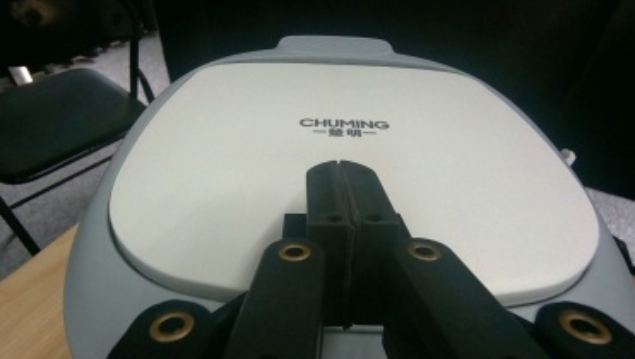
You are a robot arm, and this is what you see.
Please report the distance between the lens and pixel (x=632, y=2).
34.4 in
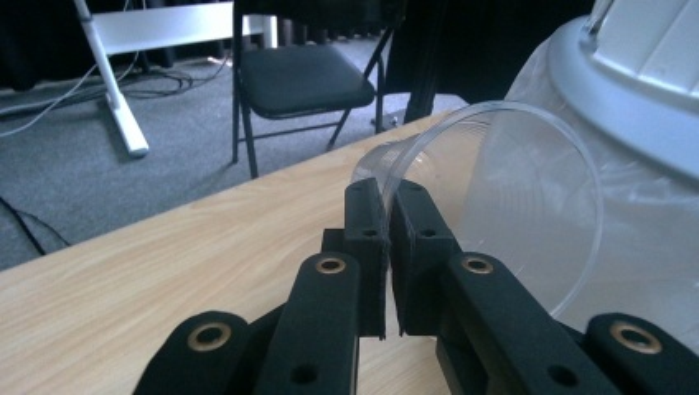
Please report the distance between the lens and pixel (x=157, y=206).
47.1 in
